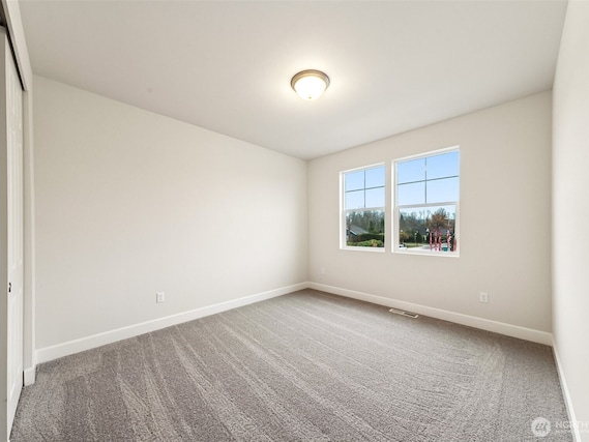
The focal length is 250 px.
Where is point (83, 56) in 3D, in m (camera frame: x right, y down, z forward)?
(-1.72, -1.34, 2.01)

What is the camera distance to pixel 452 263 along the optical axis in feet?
10.3

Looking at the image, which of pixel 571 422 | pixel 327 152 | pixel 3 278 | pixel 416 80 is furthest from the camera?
pixel 327 152

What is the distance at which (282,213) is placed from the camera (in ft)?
14.6

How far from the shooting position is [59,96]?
7.73 ft

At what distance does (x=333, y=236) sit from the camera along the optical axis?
14.7 feet

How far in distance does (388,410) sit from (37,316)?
304cm

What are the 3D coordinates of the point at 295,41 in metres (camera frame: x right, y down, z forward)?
(0.01, -1.35, 1.86)

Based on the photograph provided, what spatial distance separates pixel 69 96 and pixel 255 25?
6.71ft

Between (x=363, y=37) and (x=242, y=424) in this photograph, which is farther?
(x=363, y=37)

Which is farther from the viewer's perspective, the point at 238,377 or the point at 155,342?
the point at 155,342

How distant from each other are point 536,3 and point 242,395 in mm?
3258

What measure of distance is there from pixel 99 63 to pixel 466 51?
9.90ft

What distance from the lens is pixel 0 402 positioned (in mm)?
1196

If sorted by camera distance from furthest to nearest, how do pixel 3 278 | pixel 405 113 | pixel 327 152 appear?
1. pixel 327 152
2. pixel 405 113
3. pixel 3 278

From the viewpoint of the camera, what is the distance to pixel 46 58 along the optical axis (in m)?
2.03

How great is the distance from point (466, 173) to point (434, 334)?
1.96 metres

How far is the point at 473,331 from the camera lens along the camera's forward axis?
2818mm

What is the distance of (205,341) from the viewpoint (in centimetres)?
264

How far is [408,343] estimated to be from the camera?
2.57 m

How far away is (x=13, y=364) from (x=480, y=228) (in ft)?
14.3

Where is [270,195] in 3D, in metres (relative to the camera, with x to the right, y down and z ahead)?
(-0.41, -0.45, 4.27)

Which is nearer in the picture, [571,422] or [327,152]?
[571,422]
